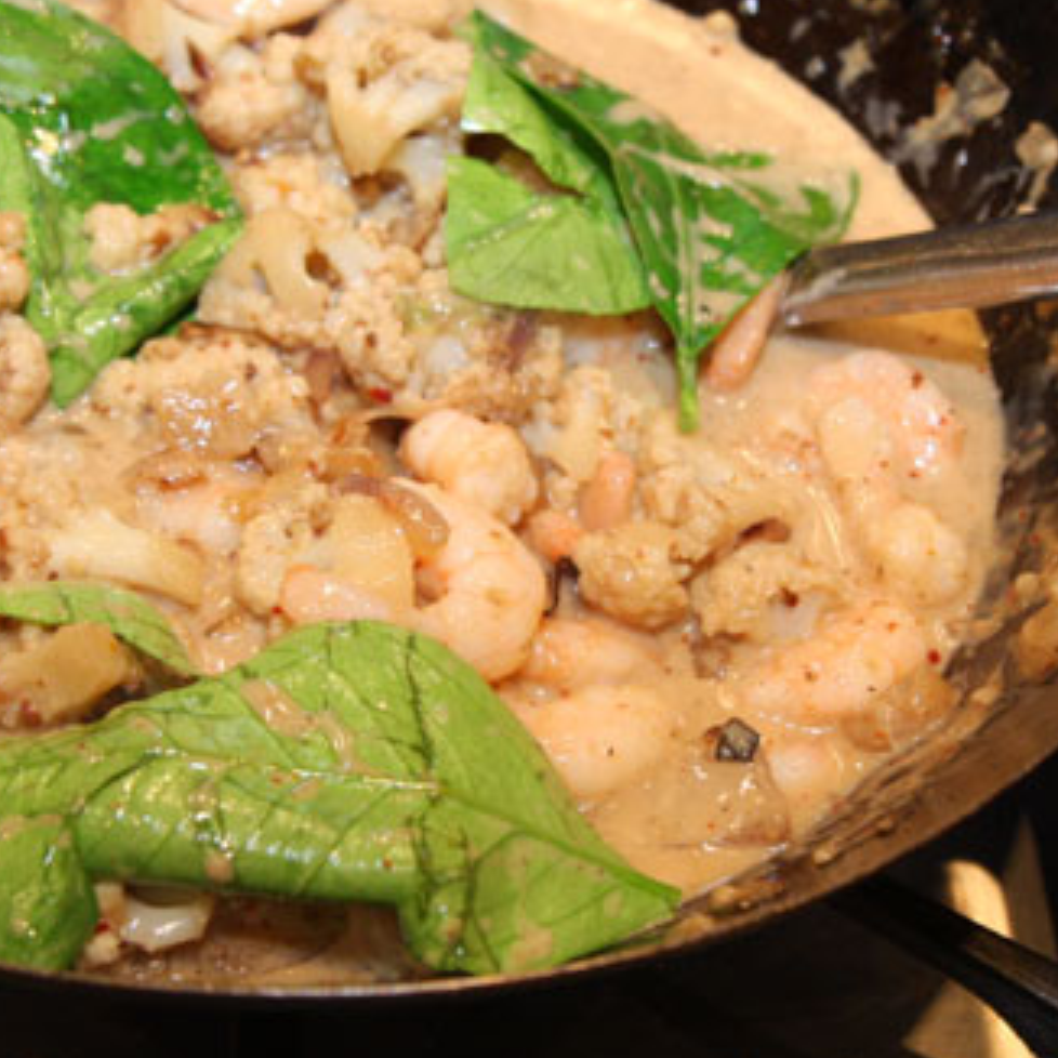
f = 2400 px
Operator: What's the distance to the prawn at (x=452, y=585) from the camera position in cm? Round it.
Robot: The prawn at (x=452, y=585) sits about 37 cm away.
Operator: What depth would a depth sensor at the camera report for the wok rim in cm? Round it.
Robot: Somewhere near 30 cm.
